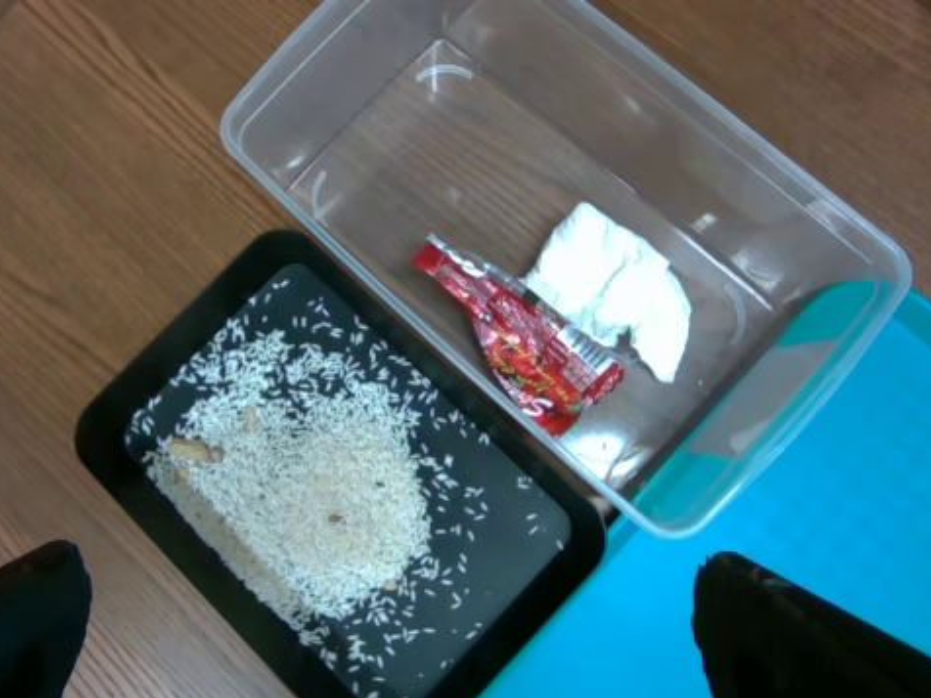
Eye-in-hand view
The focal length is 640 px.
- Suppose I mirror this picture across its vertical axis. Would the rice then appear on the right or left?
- Right
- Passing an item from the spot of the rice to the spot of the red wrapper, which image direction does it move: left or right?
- Right
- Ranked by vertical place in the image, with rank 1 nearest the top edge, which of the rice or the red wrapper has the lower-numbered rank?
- The red wrapper
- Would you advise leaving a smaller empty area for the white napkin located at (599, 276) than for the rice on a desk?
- Yes
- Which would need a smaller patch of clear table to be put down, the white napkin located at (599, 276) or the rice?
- The white napkin
